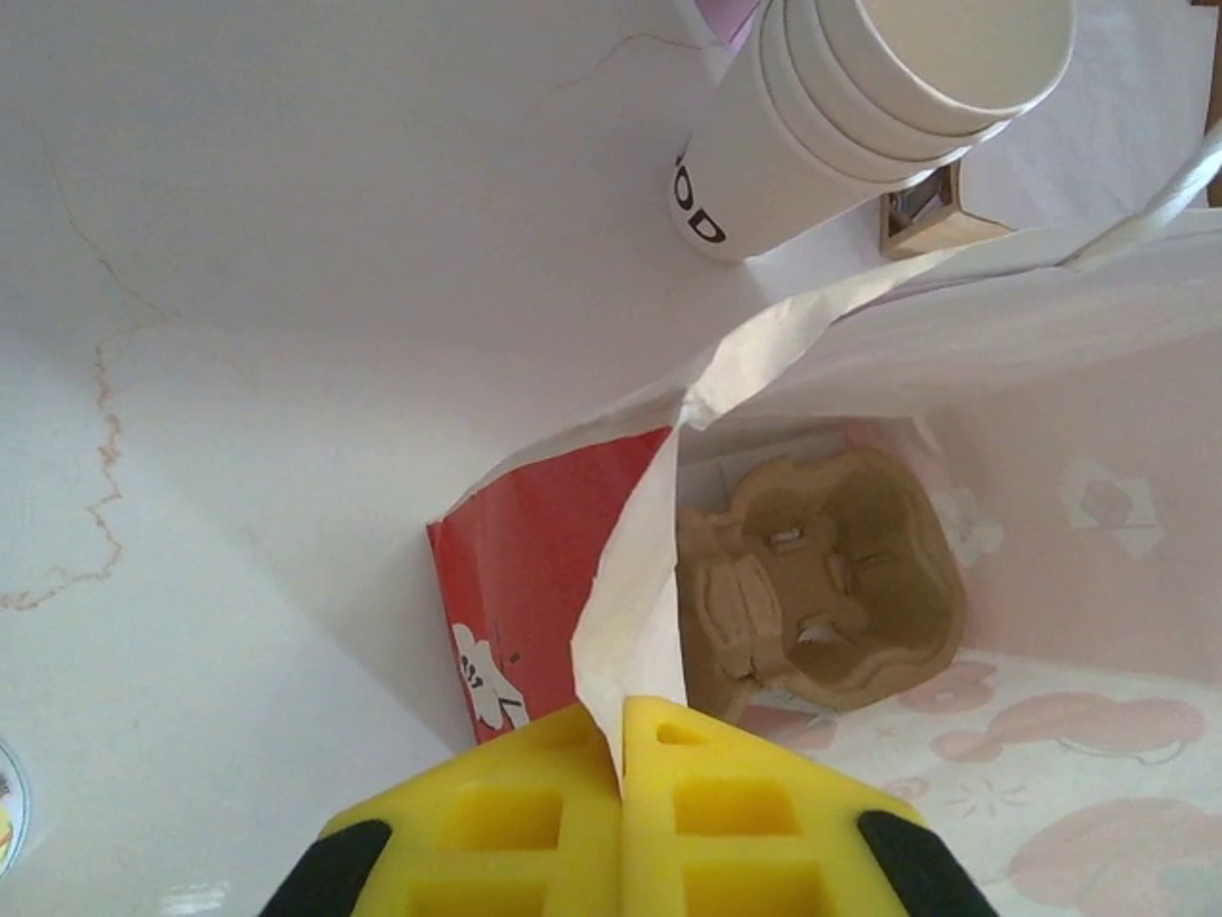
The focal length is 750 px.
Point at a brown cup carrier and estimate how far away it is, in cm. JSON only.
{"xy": [821, 591], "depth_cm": 31.3}
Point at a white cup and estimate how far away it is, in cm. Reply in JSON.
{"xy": [951, 67], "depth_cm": 21.6}
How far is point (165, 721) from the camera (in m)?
0.268
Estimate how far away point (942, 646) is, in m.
0.280
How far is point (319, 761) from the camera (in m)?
0.282
